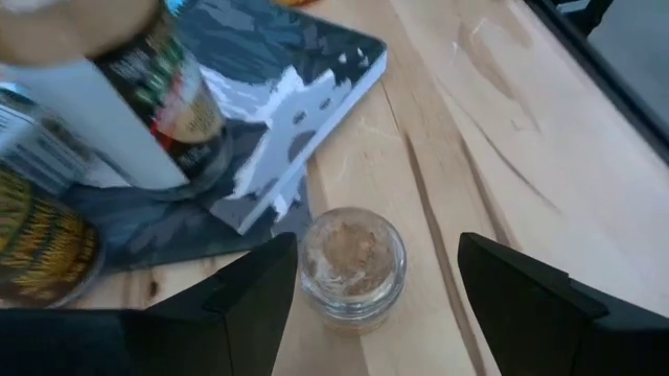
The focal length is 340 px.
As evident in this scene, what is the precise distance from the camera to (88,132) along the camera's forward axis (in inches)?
4.91

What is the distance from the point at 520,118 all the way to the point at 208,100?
18.1 cm

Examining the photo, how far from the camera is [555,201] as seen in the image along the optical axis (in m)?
0.181

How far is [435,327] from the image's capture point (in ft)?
0.501

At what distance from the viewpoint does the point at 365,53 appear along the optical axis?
0.219 metres

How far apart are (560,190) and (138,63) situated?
20.6 centimetres

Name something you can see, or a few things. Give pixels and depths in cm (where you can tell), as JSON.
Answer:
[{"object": "glossy pouch", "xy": [282, 115], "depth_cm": 19.9}, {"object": "saffron jar", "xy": [351, 265]}]

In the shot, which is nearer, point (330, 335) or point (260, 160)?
point (330, 335)

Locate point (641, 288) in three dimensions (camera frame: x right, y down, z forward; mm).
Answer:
(142, 45, 157)

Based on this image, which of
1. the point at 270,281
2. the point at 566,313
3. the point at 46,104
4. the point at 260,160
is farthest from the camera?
the point at 260,160

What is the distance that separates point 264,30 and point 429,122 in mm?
130

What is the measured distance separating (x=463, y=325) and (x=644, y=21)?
0.900ft

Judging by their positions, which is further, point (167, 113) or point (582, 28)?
point (582, 28)

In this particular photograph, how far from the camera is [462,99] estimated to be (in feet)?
0.720

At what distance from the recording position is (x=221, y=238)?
6.80 inches

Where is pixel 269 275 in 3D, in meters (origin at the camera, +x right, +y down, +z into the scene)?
(-0.017, 0.020, 0.083)

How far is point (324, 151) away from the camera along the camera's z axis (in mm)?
203

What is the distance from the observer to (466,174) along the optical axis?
19.2cm
